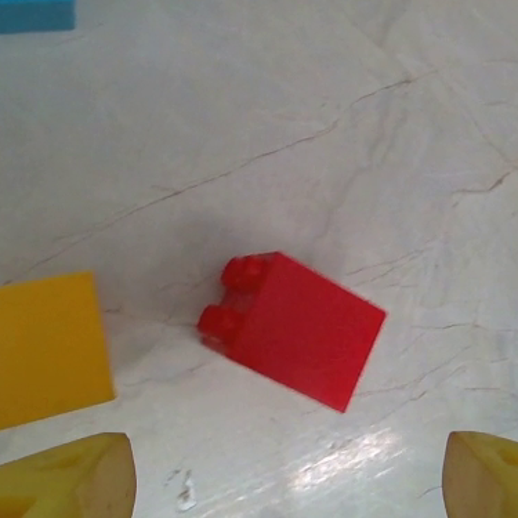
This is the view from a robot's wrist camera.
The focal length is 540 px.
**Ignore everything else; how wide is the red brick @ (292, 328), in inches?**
About 1.2 inches.

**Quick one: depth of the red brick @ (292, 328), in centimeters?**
I'd estimate 14.5 centimeters.

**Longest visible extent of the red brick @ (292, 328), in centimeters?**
Looks like 4.8 centimeters.

